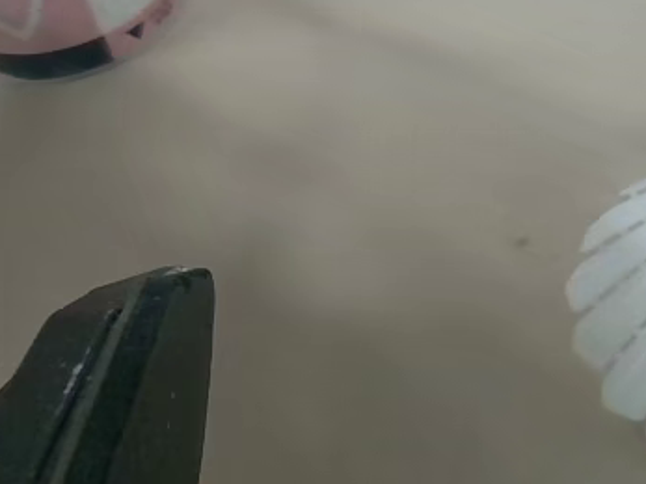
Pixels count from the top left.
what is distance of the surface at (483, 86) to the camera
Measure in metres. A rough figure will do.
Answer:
0.19 metres
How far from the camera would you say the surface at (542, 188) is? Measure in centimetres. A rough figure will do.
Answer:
16 centimetres
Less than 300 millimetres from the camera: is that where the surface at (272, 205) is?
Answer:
Yes
